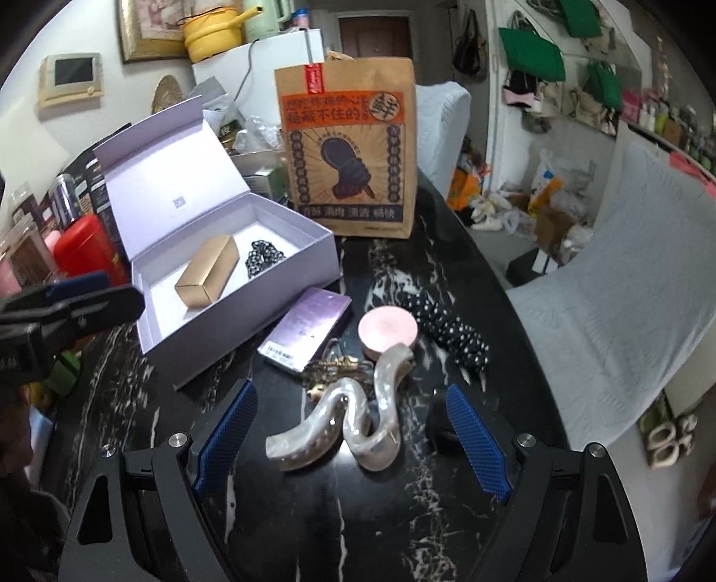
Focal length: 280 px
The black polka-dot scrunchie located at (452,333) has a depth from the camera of 8.7 inches.
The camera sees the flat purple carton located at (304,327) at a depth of 9.7 inches.
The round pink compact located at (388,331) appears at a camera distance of 8.9 inches.
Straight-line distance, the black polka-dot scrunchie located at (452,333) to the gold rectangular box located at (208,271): 10.5 inches.
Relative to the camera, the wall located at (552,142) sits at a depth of 53.0 inches.
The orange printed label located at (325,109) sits 9.8 inches from the camera.
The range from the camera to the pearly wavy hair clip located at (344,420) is 6.5 inches.
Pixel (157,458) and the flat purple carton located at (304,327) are 7.6 inches apart.
